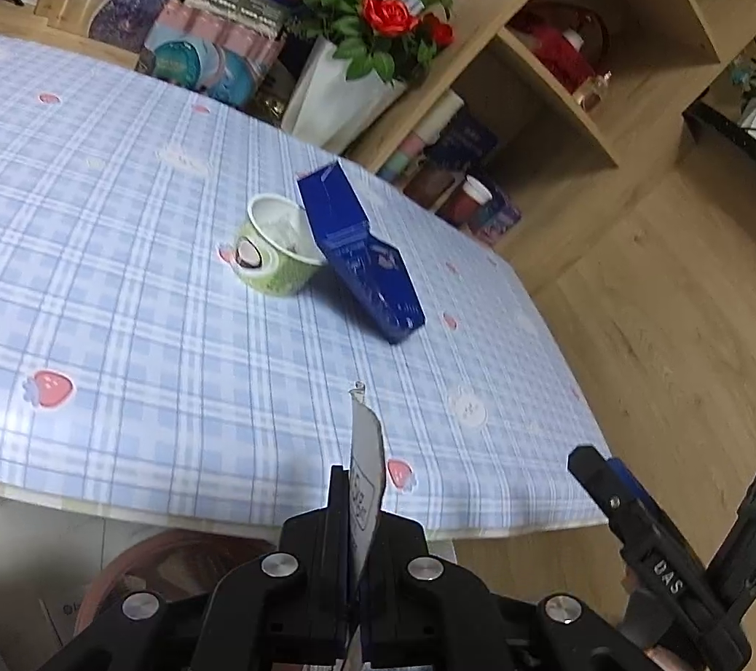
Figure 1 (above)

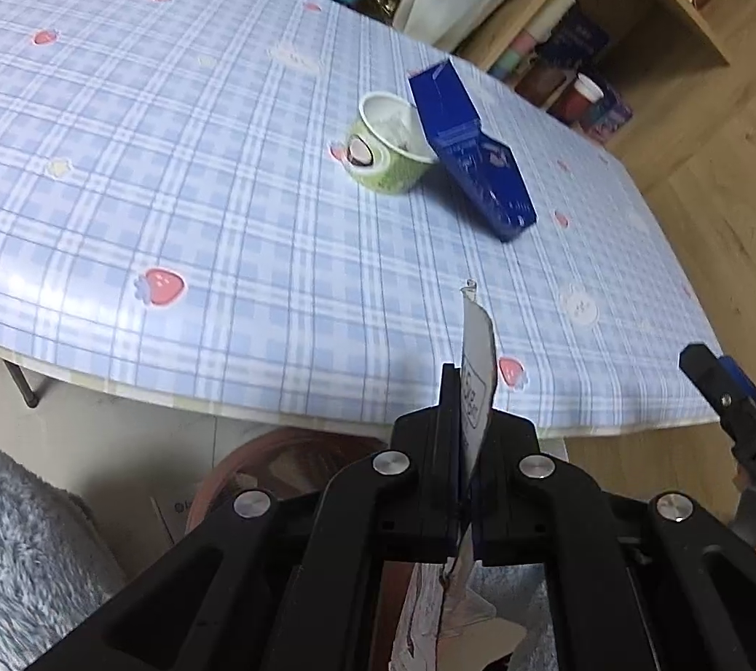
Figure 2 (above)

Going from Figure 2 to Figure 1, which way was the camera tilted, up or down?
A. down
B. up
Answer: B
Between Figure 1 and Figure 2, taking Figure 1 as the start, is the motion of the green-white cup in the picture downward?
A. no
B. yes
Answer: A
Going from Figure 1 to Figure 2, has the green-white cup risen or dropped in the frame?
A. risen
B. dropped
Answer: A
